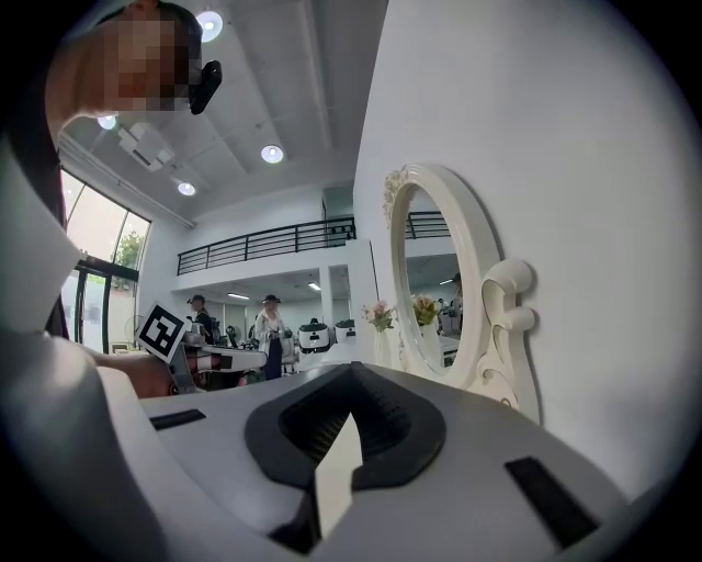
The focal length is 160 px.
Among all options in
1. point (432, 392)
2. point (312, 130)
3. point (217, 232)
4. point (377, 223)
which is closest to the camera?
point (432, 392)

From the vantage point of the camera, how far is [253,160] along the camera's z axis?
3837 mm

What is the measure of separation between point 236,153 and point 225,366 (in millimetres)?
5874

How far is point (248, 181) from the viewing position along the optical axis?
4.276m

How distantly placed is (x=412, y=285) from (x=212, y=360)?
0.645m

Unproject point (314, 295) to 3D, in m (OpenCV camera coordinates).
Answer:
(-1.098, 0.371, 4.662)

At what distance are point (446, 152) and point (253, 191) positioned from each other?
18.696ft

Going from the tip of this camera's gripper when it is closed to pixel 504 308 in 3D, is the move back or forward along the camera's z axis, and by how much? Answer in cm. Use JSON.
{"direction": "forward", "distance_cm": 7.0}

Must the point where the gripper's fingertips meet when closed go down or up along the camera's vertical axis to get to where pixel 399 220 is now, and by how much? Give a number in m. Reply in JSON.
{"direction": "up", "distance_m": 0.301}

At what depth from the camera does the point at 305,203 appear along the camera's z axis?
436.6 centimetres

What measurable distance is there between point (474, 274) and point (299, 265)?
3.857 metres

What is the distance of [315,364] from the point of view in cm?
154.1

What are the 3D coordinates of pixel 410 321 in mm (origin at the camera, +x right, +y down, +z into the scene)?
(236, 155, 645)

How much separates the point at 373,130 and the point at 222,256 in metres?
4.961

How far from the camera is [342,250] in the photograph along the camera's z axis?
3.826 meters

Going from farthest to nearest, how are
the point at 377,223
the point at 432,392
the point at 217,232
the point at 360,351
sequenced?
the point at 217,232 → the point at 360,351 → the point at 377,223 → the point at 432,392

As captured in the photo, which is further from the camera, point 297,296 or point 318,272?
point 297,296

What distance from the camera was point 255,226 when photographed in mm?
4153

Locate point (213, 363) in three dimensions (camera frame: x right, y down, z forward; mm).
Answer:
(-189, 110, 173)

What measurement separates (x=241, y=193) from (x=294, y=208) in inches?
75.88

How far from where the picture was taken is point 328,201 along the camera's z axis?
4.653 m

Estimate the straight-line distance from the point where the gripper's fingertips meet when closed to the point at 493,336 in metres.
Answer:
0.219

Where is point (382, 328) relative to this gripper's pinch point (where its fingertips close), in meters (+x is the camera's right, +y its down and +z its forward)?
(0.138, 0.149, 0.604)

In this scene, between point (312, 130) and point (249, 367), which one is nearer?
point (249, 367)

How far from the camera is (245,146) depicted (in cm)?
331.7

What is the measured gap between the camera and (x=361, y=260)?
5.329 ft
